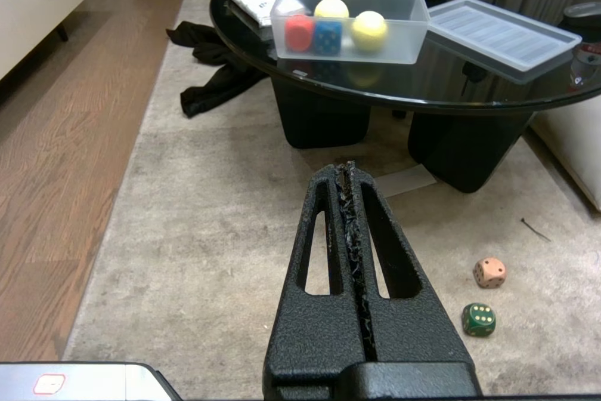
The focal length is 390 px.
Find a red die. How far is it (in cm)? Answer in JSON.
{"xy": [299, 32], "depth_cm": 62.9}
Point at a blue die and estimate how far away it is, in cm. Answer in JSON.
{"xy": [328, 36], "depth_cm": 62.7}
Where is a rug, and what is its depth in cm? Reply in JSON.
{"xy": [219, 264], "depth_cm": 86.1}
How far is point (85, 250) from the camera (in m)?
0.89
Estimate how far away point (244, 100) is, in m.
1.33
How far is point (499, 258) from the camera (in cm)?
87.2
